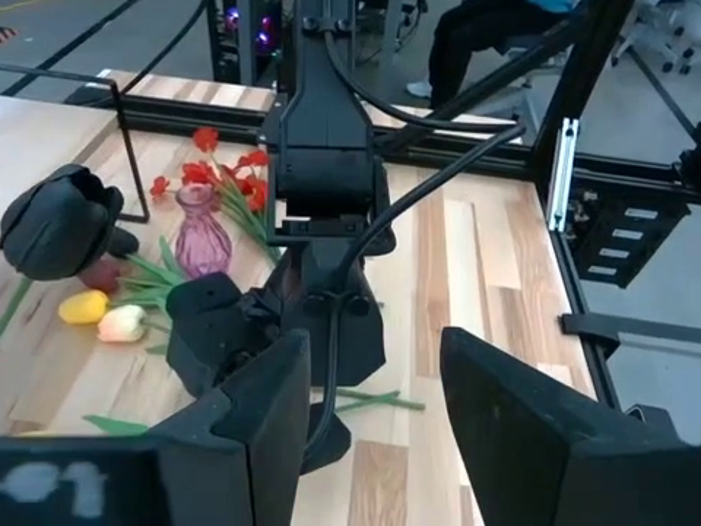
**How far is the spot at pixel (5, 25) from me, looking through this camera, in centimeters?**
286cm

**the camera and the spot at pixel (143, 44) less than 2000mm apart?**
no

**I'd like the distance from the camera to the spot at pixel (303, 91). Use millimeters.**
313mm

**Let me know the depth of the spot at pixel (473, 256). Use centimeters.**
60cm

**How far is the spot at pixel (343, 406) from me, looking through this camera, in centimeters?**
43cm

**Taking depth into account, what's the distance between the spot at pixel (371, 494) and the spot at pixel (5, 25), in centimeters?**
369cm

